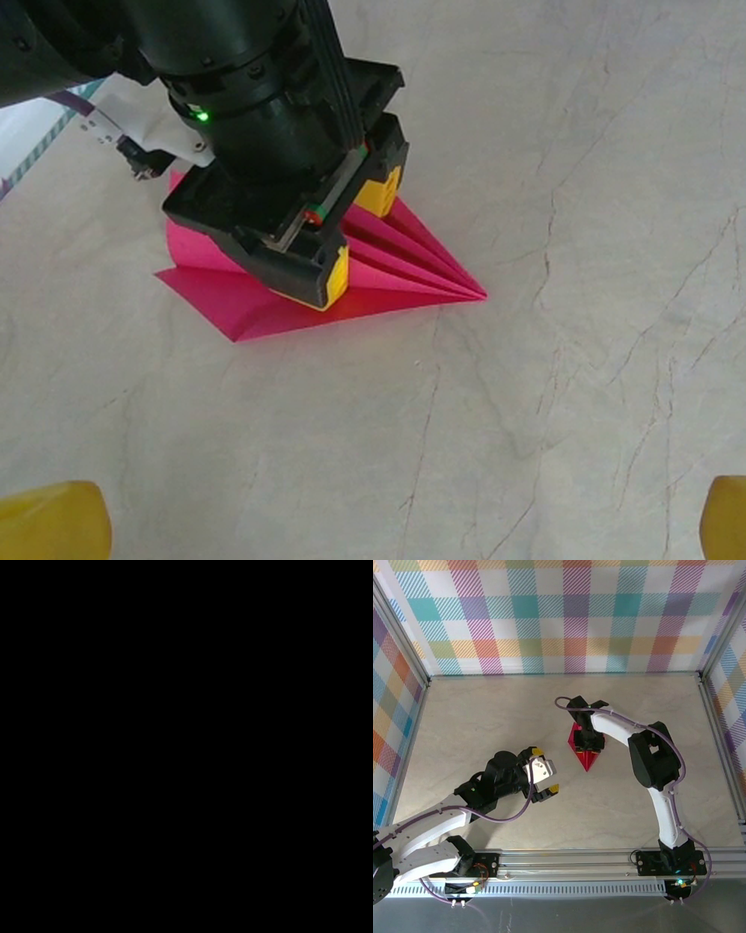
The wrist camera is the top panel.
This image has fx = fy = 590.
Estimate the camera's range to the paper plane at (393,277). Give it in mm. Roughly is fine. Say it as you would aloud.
Two hundred ninety-seven millimetres

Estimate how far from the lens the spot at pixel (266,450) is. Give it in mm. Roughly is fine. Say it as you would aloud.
Two hundred eighty-eight millimetres

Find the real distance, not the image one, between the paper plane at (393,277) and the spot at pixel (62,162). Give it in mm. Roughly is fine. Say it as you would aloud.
Three hundred sixty-seven millimetres

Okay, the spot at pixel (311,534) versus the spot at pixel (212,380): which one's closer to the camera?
The spot at pixel (311,534)

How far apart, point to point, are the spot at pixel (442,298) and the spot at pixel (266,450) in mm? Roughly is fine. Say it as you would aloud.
One hundred fourteen millimetres

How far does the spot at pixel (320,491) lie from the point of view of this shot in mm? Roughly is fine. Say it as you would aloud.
Two hundred sixty-six millimetres

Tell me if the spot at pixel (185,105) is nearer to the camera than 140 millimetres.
Nope

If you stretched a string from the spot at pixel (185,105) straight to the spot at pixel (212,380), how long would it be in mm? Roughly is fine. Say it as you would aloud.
One hundred sixty-one millimetres

